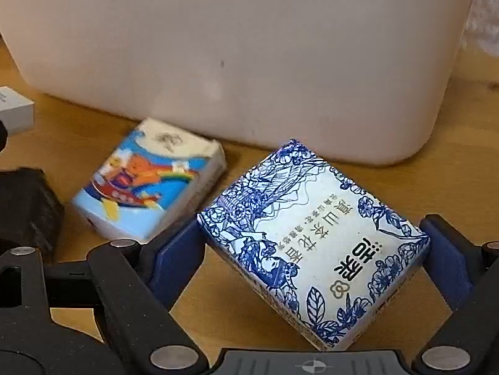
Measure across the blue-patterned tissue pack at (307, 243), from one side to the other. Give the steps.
Physical size ≈ 4.3 cm
Opposite edges: (260, 294), (361, 187)
Size in pixels = sqrt((361 - 260)^2 + (294 - 187)^2) = 147 px
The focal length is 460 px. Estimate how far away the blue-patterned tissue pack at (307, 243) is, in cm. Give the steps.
Depth = focal length * physical size / size in pixels = 460 * 4.3 / 147 = 13.5 cm
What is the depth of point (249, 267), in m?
0.122
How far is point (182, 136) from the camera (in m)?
0.225
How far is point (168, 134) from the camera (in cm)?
22.5
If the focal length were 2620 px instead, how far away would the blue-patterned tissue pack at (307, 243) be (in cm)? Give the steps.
Depth = focal length * physical size / size in pixels = 2620 * 4.3 / 147 = 76.6 cm
